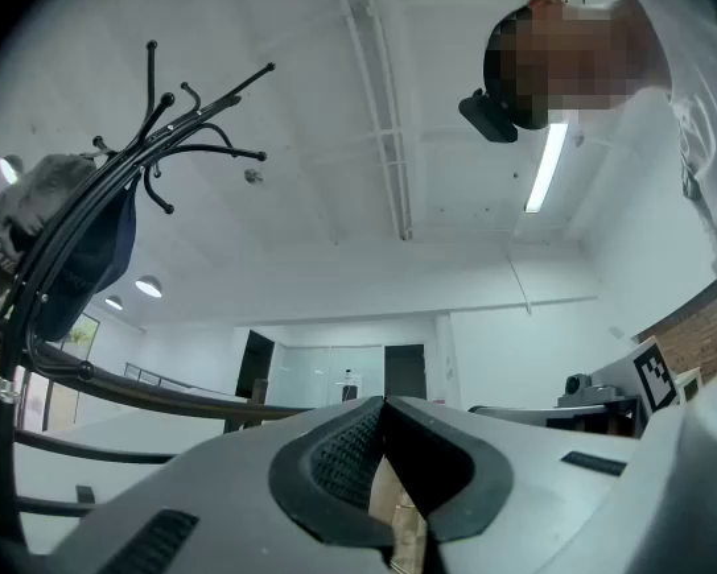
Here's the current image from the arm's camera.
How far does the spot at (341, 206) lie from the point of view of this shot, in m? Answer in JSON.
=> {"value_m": 3.33}
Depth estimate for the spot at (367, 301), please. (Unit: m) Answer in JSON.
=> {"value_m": 3.07}
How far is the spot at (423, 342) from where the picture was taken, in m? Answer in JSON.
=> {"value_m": 4.56}
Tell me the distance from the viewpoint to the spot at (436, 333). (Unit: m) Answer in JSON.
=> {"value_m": 4.58}
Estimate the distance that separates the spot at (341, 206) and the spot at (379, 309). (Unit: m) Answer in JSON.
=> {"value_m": 1.86}
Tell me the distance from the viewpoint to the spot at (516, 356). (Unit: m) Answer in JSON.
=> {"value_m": 2.11}
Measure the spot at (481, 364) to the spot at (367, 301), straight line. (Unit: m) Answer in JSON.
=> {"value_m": 1.88}
